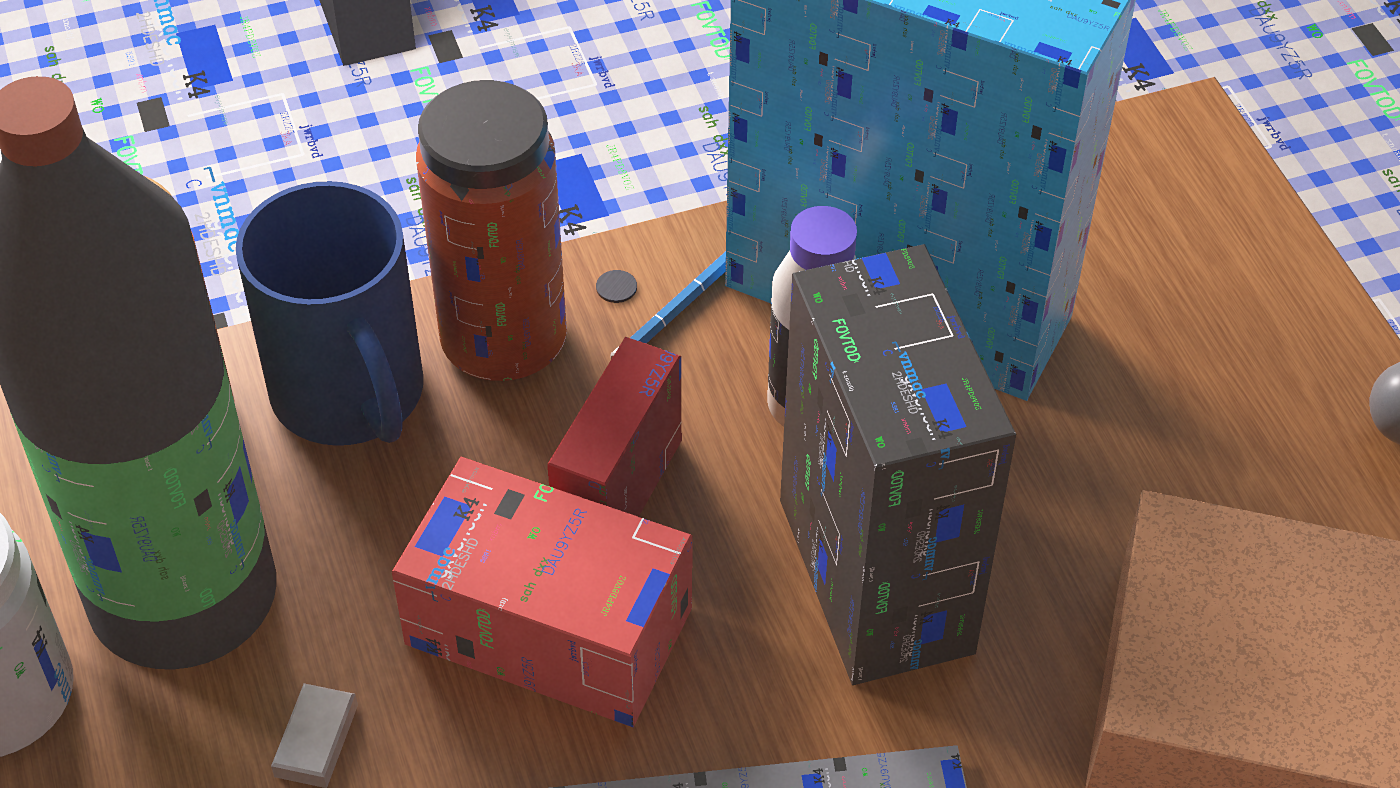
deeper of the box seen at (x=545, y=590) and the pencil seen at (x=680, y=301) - The pencil
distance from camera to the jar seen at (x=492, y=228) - 1.047 meters
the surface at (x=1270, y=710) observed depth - 0.950 meters
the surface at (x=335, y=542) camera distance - 1.079 meters
